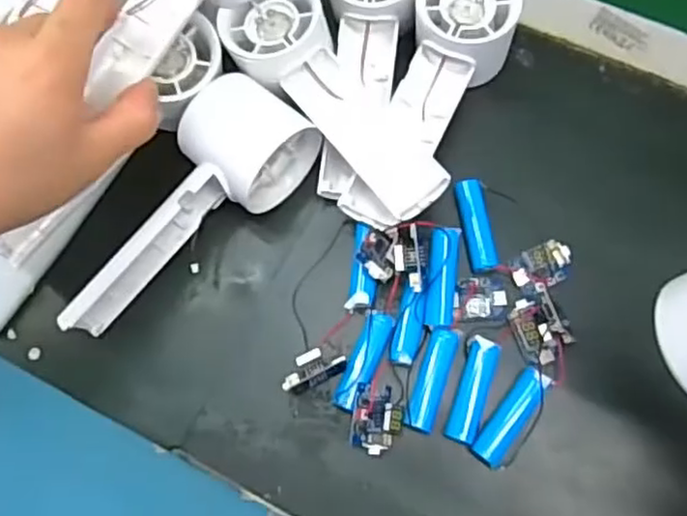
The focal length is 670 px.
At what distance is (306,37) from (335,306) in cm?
14.5

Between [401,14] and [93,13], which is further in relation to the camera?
[401,14]

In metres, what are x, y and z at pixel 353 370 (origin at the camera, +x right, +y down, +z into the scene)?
(0.006, 0.054, 0.347)

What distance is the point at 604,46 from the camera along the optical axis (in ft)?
1.296

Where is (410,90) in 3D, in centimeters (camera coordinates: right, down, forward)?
(3.8, -9.5, 36.9)

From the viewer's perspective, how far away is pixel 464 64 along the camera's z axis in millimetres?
362

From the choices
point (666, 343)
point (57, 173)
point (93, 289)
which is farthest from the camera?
point (93, 289)

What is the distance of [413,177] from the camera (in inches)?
13.51

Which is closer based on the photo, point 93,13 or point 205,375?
point 93,13

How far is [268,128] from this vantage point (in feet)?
1.139

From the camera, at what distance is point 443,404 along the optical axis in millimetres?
349

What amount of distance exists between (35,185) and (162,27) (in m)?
0.103

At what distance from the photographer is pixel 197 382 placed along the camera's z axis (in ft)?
1.200

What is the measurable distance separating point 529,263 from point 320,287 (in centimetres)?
11.3

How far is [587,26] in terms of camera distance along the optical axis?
400mm

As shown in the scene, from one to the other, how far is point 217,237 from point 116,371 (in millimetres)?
86

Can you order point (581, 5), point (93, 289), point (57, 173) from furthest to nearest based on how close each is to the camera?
1. point (581, 5)
2. point (93, 289)
3. point (57, 173)

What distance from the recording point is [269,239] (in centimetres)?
38.1

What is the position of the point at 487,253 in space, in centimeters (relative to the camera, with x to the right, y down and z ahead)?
(7.7, -0.3, 35.9)

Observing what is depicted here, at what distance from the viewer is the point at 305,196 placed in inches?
15.08

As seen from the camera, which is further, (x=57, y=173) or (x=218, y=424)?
(x=218, y=424)

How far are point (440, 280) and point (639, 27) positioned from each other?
0.211 metres

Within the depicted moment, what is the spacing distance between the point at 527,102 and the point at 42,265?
294mm
